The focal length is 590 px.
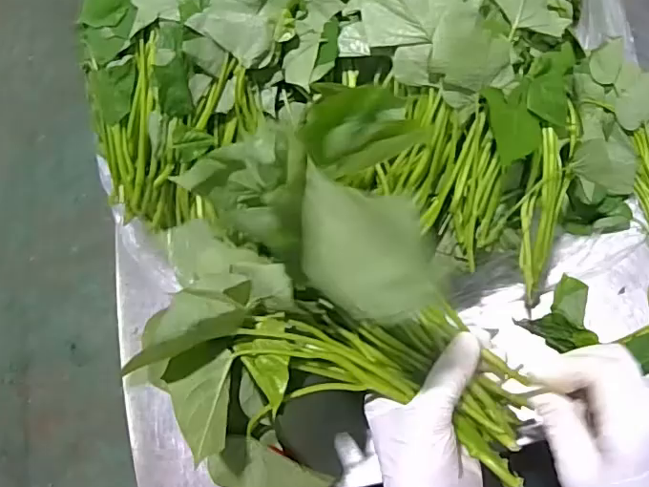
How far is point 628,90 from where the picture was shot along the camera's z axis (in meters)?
0.49

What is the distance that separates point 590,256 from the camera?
49.5 cm

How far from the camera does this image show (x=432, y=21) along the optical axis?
37.2 cm

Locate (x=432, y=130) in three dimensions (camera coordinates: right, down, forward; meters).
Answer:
(0.075, -0.079, 0.401)

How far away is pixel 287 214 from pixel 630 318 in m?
0.36

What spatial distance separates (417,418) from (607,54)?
1.293 feet

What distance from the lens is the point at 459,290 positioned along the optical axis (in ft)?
1.64

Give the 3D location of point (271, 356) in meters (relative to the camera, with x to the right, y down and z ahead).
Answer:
(-0.030, 0.060, 0.312)

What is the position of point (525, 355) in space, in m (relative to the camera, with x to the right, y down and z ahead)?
(0.166, 0.096, 0.469)

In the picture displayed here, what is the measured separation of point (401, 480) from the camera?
310 mm

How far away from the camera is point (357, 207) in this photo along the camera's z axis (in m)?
0.23

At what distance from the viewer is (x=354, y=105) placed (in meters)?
0.25

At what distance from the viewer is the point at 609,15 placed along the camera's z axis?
0.51 m

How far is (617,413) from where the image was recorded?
0.26m

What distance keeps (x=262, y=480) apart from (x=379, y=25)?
11.87 inches
